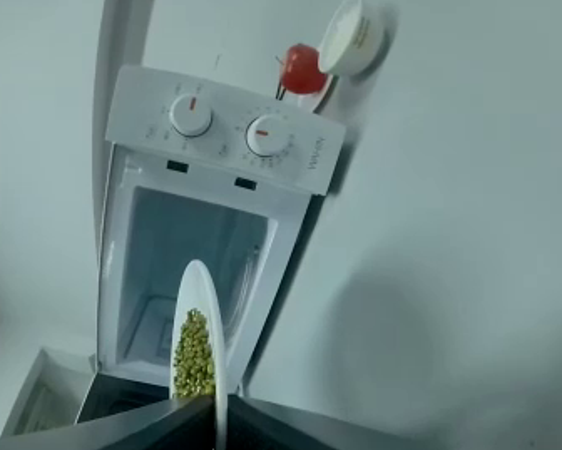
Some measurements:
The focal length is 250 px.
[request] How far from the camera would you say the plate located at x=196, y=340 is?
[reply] 12.4 centimetres
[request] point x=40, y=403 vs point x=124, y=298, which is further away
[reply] point x=40, y=403
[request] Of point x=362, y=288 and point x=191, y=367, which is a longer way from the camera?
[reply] point x=362, y=288
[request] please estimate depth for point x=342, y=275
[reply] 25.3 centimetres
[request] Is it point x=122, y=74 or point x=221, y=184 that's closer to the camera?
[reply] point x=122, y=74
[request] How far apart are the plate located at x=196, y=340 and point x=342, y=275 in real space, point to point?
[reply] 16.8 centimetres
